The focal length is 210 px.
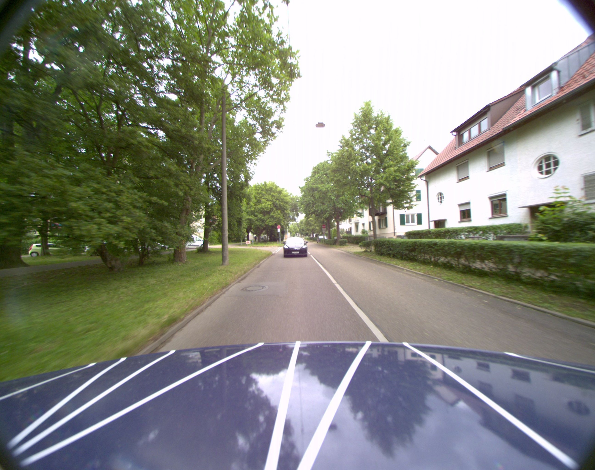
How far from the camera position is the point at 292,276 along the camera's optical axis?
8.58m

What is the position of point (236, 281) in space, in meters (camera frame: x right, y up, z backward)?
(-2.25, -1.58, -7.59)

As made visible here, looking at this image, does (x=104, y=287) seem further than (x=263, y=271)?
No

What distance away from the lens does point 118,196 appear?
6.19 meters

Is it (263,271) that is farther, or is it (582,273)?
(263,271)

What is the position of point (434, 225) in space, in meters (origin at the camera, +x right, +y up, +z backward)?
(11.64, 0.98, -17.93)

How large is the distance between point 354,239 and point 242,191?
19.8m

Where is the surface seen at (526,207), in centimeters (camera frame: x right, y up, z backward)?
(1156, 150, -1058)

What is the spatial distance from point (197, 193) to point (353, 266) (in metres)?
8.26

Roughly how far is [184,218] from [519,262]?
13.7 metres

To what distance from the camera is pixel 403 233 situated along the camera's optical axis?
81.2 ft

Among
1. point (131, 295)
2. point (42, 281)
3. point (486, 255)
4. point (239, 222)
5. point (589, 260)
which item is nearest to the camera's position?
point (589, 260)

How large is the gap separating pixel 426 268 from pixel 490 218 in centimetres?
768

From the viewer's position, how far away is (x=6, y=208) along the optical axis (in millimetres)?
4408

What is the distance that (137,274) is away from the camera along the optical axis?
32.7 ft

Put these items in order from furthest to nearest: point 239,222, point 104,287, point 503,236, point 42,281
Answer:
1. point 239,222
2. point 503,236
3. point 42,281
4. point 104,287

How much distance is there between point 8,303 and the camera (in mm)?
5823

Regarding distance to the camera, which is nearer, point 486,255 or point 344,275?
point 486,255

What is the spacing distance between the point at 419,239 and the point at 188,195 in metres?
14.5

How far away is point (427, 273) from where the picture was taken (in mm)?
8032

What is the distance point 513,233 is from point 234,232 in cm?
1986

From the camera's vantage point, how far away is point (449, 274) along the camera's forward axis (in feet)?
24.6

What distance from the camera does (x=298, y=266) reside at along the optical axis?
1192cm
